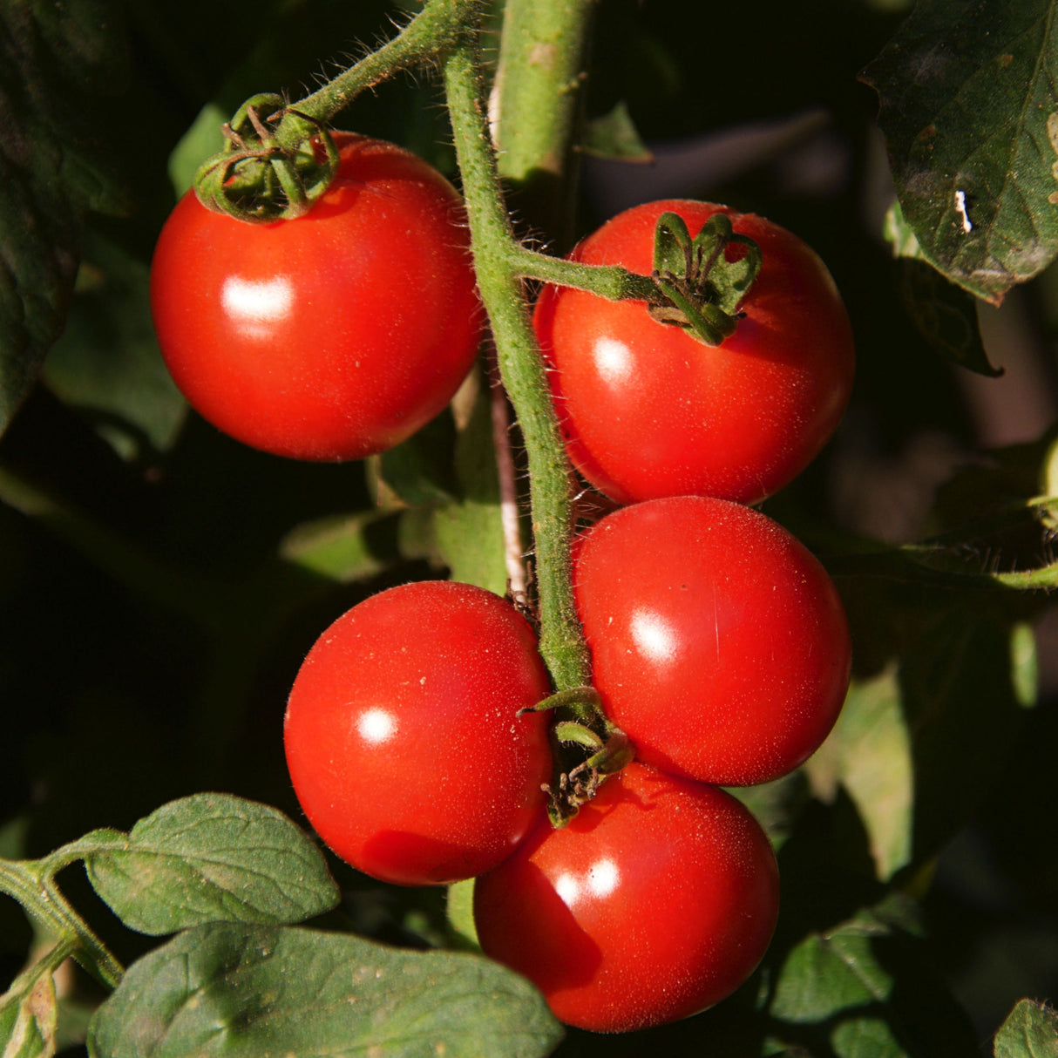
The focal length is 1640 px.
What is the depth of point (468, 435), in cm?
31.5
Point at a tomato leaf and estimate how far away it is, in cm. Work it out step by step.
Location: (209, 868)
Edge pixels: (84, 865), (326, 868)
Size in pixels = sqrt((326 - 84)^2 + (868 - 865)^2) = 242 px
Actual size ≈ 3.6 cm
Depth = focal length * actual size / size in pixels = 1640 * 3.6 / 242 = 24.4 cm
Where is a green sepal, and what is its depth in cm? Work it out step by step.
Location: (267, 164)
Edge pixels: (201, 202), (326, 129)
Size in pixels = sqrt((326 - 201)^2 + (202 - 129)^2) = 145 px
Actual size ≈ 2.3 cm
Depth = focal length * actual size / size in pixels = 1640 * 2.3 / 145 = 26.0 cm
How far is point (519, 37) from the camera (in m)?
0.30
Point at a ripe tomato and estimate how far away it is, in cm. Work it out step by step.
Location: (322, 311)
Edge pixels: (169, 369), (468, 254)
Size in pixels = sqrt((468 - 169)^2 + (369 - 254)^2) = 320 px
Actual size ≈ 5.2 cm
Depth = focal length * actual size / size in pixels = 1640 * 5.2 / 320 = 26.6 cm
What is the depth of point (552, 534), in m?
0.26
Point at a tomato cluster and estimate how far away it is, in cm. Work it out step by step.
Location: (640, 573)
Edge pixels: (393, 148), (703, 1005)
Size in pixels = sqrt((703 - 393)^2 + (1005 - 148)^2) = 911 px
Actual size ≈ 14.3 cm
Depth = focal length * actual size / size in pixels = 1640 * 14.3 / 911 = 25.7 cm
